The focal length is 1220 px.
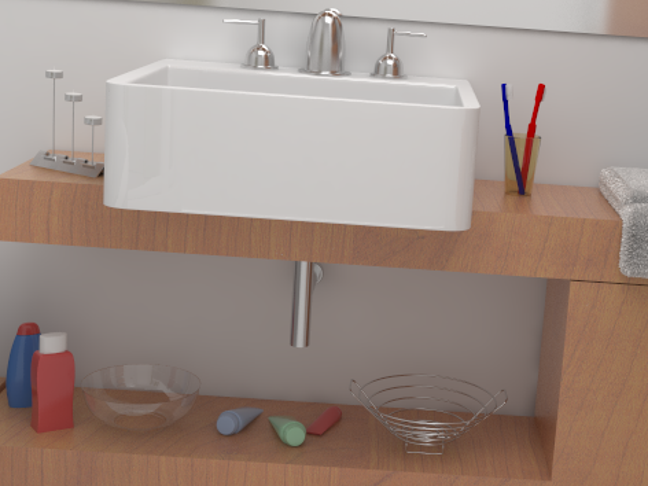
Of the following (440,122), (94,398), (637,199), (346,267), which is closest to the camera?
(440,122)

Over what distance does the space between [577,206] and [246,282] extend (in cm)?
78

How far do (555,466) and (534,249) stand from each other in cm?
45

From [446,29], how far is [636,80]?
0.42m

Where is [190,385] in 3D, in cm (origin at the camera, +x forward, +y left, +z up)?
(268, 29, -31)

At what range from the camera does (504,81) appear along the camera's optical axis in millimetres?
2602

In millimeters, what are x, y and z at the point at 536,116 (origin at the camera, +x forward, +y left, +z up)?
(2489, -439, 263)

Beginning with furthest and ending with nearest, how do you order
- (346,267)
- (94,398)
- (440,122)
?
(346,267) → (94,398) → (440,122)

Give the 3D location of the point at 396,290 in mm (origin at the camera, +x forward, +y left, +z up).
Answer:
(2723, -162, -106)

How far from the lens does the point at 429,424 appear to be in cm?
262

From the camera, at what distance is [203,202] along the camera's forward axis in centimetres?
215

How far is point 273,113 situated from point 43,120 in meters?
0.79

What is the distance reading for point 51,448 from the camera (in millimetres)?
2482

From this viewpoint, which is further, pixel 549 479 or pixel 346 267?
pixel 346 267

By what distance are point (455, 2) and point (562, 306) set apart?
69 centimetres

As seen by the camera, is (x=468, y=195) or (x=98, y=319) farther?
(x=98, y=319)

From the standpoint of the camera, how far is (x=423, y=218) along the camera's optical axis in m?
2.13

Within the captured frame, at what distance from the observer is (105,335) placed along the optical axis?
280 centimetres

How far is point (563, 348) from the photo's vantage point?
93.0 inches

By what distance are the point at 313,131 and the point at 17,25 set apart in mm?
885

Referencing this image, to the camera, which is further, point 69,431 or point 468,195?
point 69,431

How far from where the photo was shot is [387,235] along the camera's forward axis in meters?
2.33

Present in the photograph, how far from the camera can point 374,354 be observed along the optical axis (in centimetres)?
276
